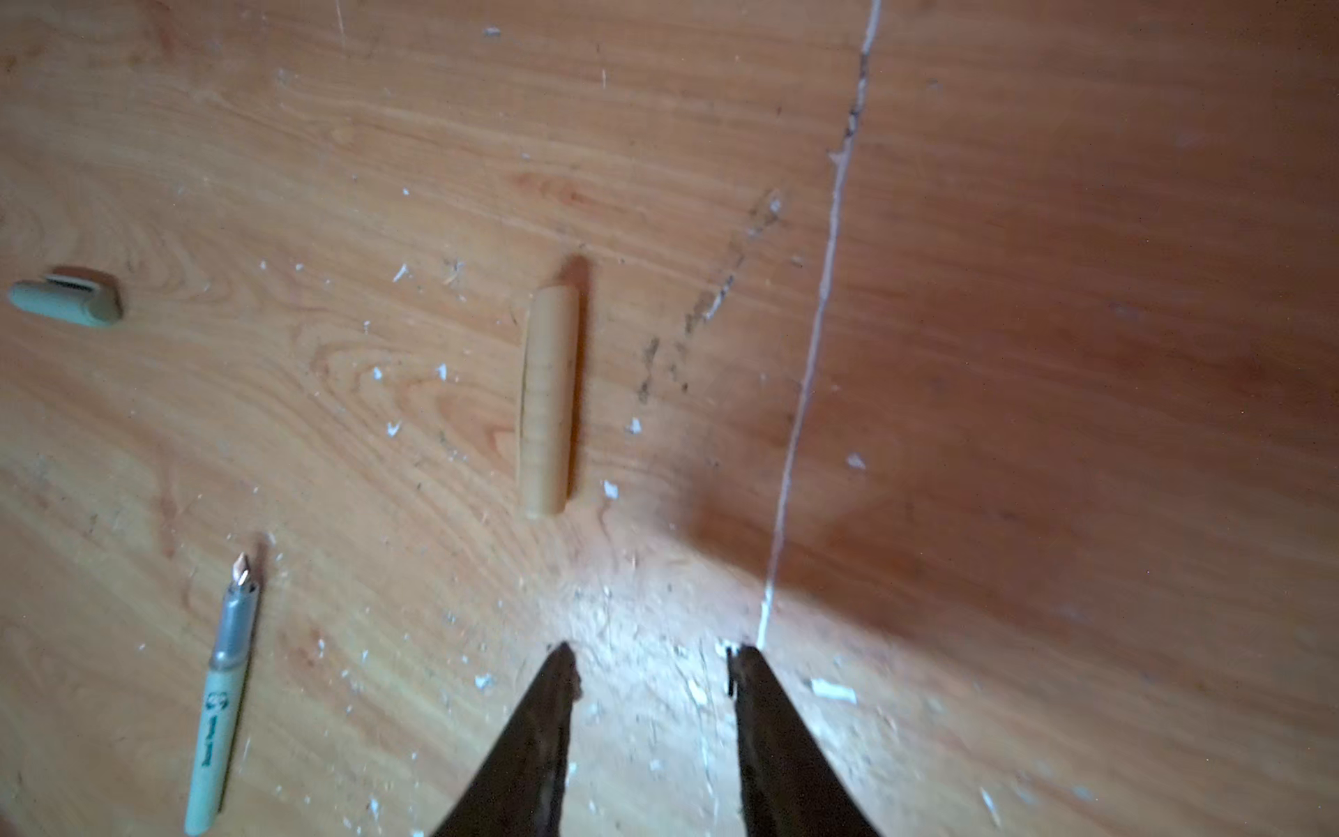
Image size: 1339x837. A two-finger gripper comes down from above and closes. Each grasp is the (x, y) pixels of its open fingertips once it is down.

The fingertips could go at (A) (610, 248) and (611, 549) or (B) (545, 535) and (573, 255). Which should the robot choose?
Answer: B

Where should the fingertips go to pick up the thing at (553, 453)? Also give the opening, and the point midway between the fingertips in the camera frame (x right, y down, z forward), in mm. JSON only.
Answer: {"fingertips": [[557, 252], [557, 541]], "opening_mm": 75, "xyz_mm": [-27, -1, 130]}

